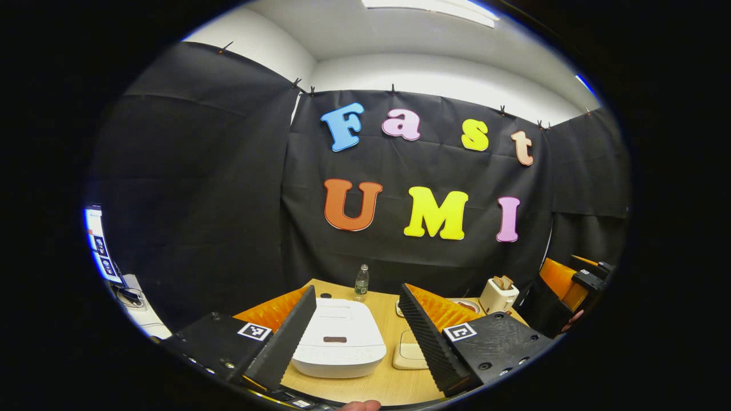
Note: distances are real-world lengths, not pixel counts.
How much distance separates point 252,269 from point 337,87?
1.378m

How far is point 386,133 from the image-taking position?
92.0cm

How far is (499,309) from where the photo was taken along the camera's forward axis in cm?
45.8

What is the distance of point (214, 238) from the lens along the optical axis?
1.850 ft

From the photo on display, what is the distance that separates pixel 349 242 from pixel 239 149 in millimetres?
748

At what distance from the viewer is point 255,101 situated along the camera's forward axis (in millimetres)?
633

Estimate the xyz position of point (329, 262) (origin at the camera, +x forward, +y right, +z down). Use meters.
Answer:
(0.909, -0.185, 0.336)

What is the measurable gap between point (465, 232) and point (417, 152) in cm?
54.0

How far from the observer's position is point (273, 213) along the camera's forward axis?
885mm

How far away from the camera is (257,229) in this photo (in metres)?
0.789

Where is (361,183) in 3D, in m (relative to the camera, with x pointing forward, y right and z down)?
(0.934, -0.013, -0.133)

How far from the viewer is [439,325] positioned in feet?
0.240

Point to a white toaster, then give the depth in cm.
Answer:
(497,294), 49.8 cm

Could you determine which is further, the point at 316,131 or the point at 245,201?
the point at 316,131

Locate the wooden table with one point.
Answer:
(381,383)

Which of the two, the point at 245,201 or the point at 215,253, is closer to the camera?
the point at 215,253

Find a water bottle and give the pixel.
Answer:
(361, 282)

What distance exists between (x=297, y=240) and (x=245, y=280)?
397 mm

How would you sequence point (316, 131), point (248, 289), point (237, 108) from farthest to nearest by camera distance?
1. point (316, 131)
2. point (248, 289)
3. point (237, 108)

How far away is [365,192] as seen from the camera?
3.046 ft

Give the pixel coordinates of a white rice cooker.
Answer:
(337,338)
